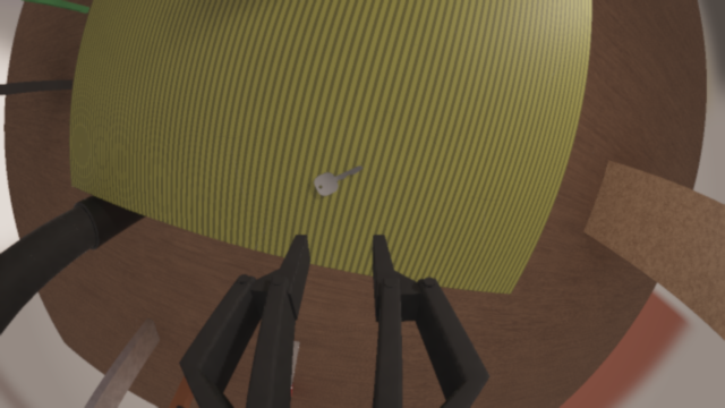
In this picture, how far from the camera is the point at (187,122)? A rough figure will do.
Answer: 0.25m
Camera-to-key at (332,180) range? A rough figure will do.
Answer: 0.27m
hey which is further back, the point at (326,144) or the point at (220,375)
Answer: The point at (326,144)
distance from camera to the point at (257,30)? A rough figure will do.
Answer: 0.22m
